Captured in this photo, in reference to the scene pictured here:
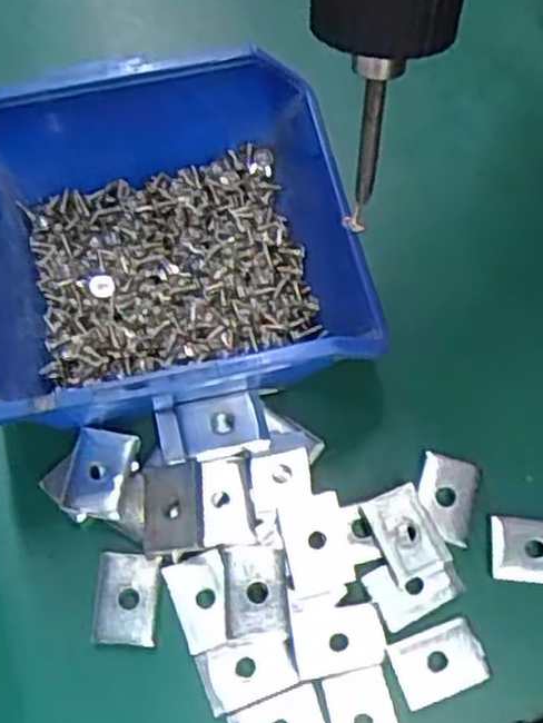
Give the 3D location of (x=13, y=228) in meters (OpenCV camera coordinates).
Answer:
(-0.091, -0.047, 0.297)

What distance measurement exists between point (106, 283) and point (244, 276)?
0.162 ft

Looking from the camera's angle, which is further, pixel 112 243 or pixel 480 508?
pixel 112 243

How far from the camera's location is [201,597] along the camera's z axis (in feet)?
0.864

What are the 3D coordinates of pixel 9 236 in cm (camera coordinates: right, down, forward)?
(-9.2, -4.4, 29.3)

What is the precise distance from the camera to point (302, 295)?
28.4 centimetres

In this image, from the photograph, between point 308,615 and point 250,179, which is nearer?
point 308,615

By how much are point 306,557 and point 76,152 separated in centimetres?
15.9

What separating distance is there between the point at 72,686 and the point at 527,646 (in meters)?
0.141

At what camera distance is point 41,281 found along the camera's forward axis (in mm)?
300

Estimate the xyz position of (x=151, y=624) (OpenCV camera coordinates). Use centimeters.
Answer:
(-3.7, 8.2, 26.2)

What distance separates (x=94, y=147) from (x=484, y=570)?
19.4 centimetres

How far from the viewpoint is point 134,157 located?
0.980 feet

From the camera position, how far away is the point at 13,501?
0.277 meters

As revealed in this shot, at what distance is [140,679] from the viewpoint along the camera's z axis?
0.846 ft

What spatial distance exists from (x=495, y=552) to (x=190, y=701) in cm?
10.7

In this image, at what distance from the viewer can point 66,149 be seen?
29.0cm

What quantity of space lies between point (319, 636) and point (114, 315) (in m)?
0.126

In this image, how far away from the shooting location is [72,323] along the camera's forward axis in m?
0.293

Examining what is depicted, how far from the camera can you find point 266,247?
0.956 feet
